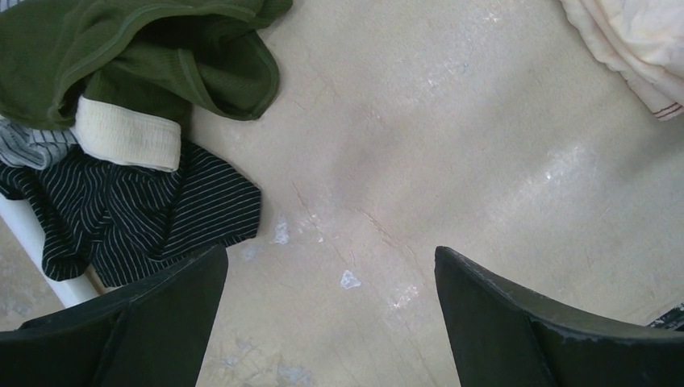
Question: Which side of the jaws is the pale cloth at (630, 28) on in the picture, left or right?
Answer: right

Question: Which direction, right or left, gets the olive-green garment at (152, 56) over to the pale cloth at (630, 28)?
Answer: right

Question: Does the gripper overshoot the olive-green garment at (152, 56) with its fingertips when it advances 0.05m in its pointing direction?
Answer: no

